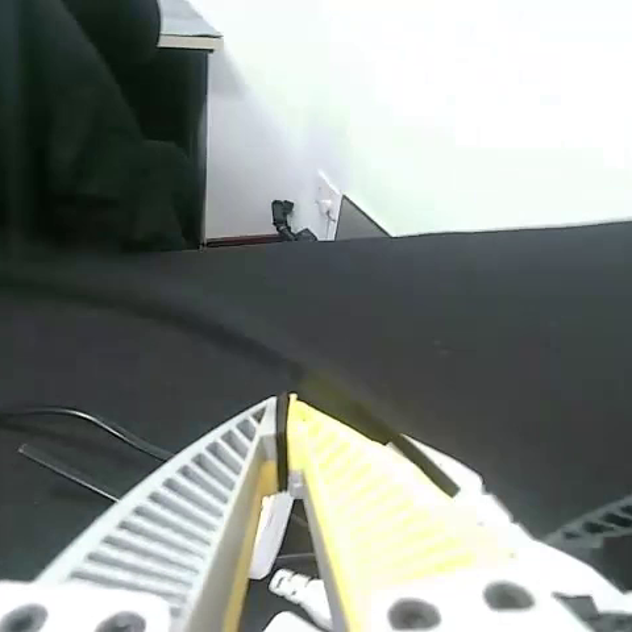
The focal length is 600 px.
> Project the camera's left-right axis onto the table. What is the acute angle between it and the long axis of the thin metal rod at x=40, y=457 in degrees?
25
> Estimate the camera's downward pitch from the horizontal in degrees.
33
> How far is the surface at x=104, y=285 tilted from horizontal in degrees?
1
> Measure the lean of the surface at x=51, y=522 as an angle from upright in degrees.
90
